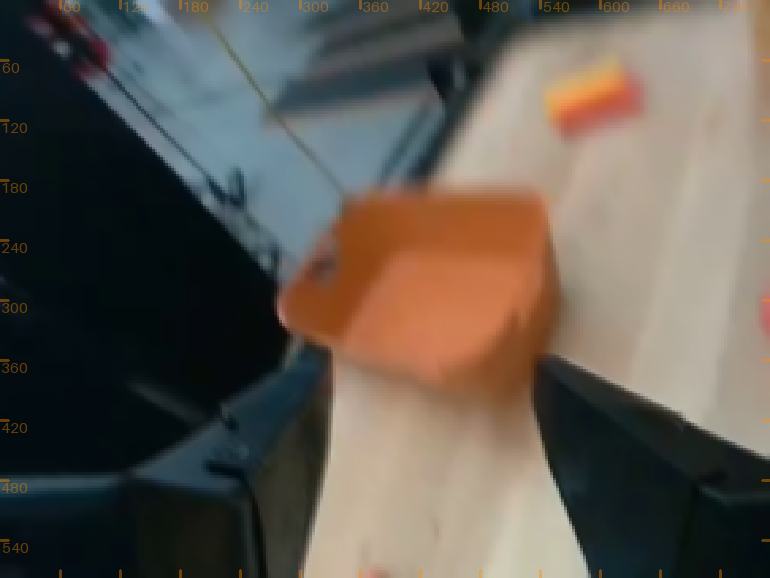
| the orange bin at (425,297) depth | 453 mm |
